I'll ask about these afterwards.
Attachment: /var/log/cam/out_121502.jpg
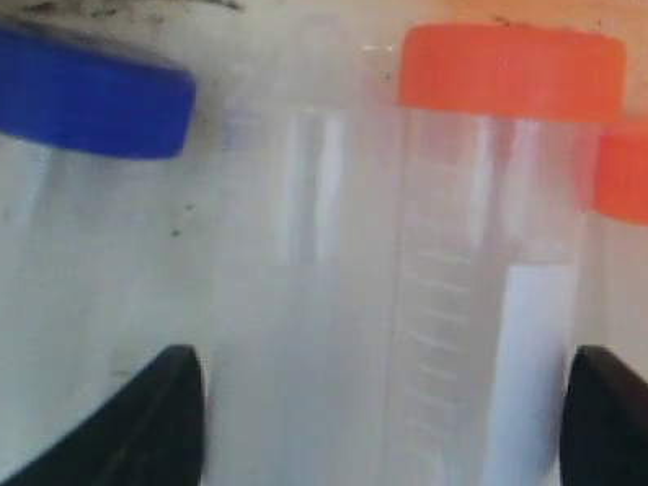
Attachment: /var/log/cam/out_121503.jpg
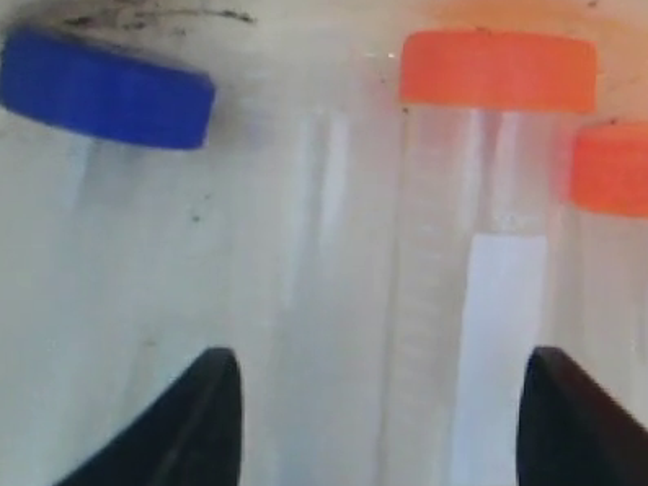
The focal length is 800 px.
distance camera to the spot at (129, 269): 16.3 cm.
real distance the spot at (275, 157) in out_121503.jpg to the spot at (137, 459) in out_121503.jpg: 8.1 cm.
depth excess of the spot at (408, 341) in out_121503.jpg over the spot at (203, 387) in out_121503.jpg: 5.8 cm.
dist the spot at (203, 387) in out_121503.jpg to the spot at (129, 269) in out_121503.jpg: 6.5 cm.
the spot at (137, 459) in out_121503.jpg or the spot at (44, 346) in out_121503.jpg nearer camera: The spot at (137, 459) in out_121503.jpg.
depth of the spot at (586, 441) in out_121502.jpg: 10.8 cm.
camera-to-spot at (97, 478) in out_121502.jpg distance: 8.4 cm.
